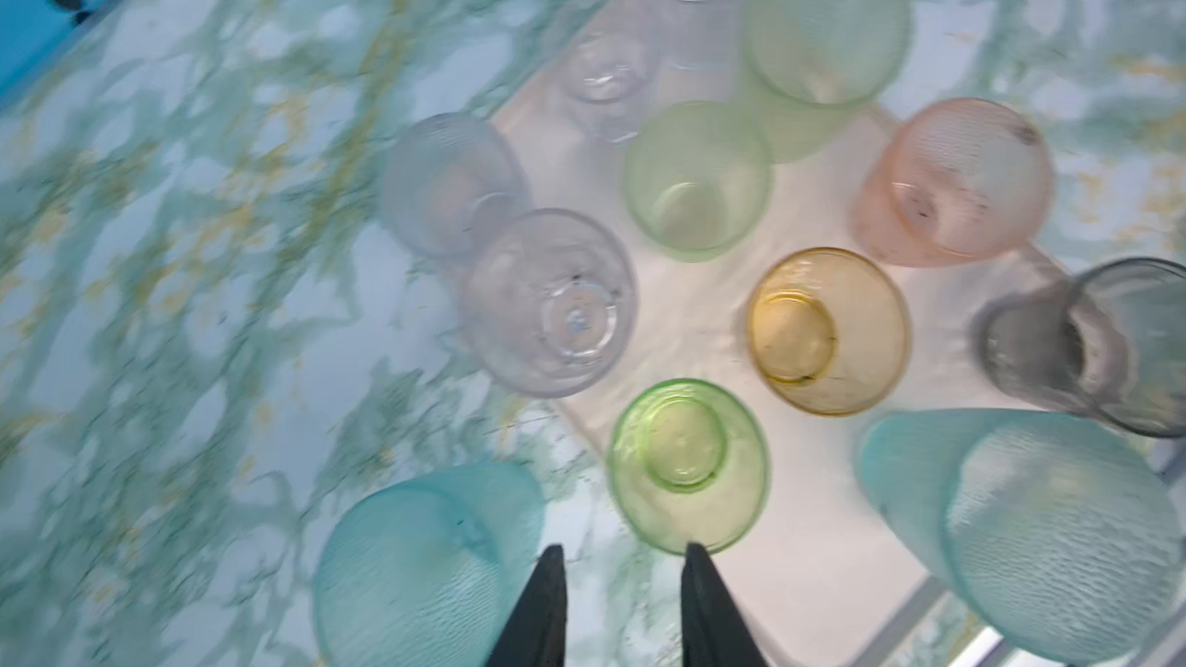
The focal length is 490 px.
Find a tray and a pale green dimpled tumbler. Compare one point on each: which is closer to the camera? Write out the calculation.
Tray: pixel (834, 591), depth ≈ 28.1 cm
Pale green dimpled tumbler: pixel (1022, 500), depth ≈ 17.4 cm
Compare the depths: 17.4 < 28.1
Closer to the camera: pale green dimpled tumbler
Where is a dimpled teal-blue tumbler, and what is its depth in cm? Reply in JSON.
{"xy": [428, 554], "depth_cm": 19.5}
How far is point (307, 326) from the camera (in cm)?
33.5
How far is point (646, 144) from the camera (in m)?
0.246
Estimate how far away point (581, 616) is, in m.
0.294
